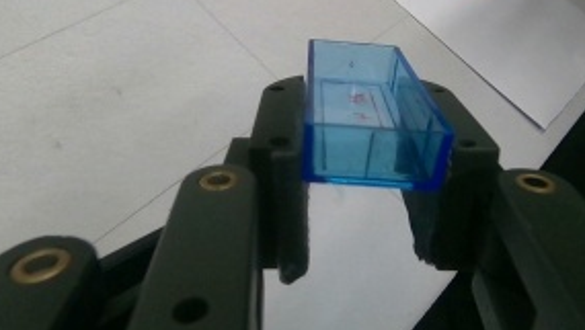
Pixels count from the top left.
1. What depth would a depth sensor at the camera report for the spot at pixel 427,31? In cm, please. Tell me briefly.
24.8 cm.
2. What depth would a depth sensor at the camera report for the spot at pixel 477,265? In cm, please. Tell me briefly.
8.7 cm.
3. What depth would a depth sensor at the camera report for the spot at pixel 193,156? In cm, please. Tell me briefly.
19.1 cm.
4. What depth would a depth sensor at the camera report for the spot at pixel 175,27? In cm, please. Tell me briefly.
21.9 cm.
